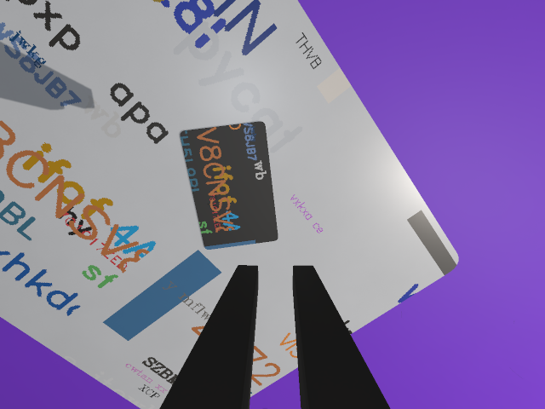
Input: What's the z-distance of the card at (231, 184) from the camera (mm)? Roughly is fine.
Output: 217 millimeters
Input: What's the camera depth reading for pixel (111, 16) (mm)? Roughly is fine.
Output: 176 millimeters
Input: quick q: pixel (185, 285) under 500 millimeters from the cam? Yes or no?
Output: yes
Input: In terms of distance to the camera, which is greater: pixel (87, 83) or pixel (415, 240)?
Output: pixel (415, 240)
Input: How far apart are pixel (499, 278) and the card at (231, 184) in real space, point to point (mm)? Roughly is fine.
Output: 233 millimeters
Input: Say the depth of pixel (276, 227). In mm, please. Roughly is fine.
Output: 233 millimeters
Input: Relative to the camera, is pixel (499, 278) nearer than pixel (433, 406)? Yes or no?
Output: yes
